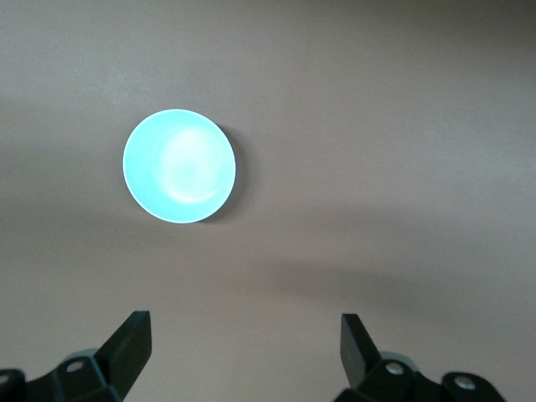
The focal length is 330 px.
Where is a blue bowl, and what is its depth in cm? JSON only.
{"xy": [180, 166], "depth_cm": 37.8}
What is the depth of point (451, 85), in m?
0.36
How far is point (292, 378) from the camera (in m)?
0.43
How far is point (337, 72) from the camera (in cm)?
36.3
